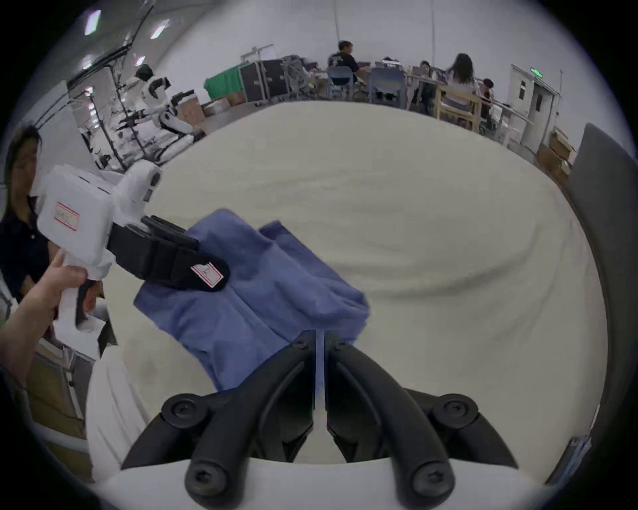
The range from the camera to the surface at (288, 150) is 19 inches.
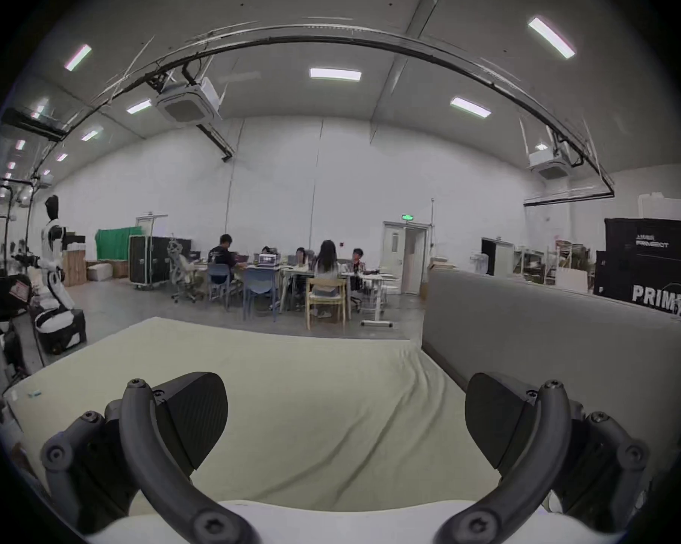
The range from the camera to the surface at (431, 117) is 196 inches.
